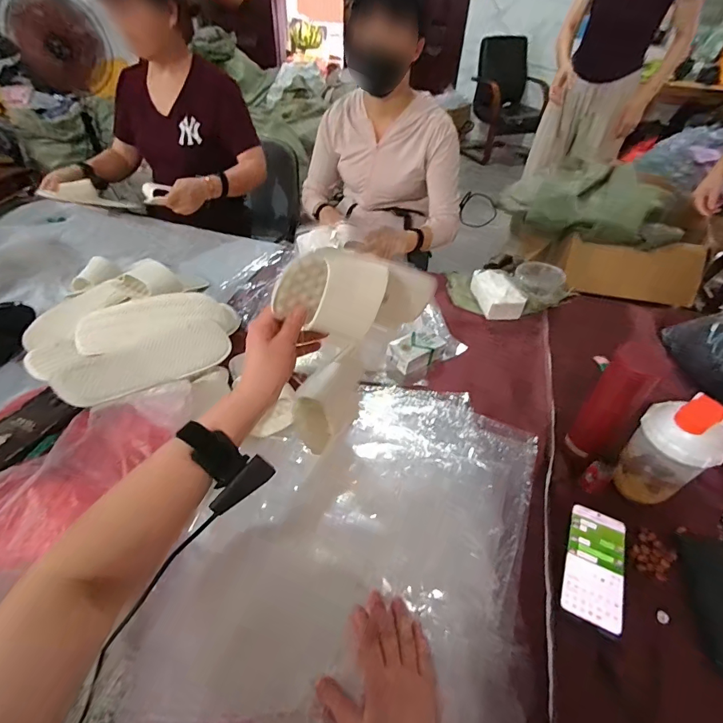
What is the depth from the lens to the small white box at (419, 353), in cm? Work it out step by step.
Opposite edges: (387, 366), (445, 341)
Physical size parallel to the image plane ≈ 13.3 cm
Size in the image = sqrt((445 - 387)^2 + (366 - 341)^2) = 63 px
Focal length ≈ 400 px
Distance = focal length * physical size / size in the image = 400 * 13.3 / 63 = 84.4 cm
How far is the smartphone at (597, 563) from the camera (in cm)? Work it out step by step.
Opposite edges: (595, 510), (591, 623)
Physical size parallel to the image plane ≈ 15.5 cm
Size in the image = sqrt((595 - 591)^2 + (623 - 510)^2) = 113 px
Distance = focal length * physical size / size in the image = 400 * 15.5 / 113 = 54.9 cm
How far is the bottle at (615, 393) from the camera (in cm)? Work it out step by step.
Opposite edges: (651, 347), (577, 457)
Physical size parallel to the image plane ≈ 20.2 cm
Size in the image = sqrt((651 - 577)^2 + (457 - 347)^2) = 133 px
Distance = focal length * physical size / size in the image = 400 * 20.2 / 133 = 60.8 cm
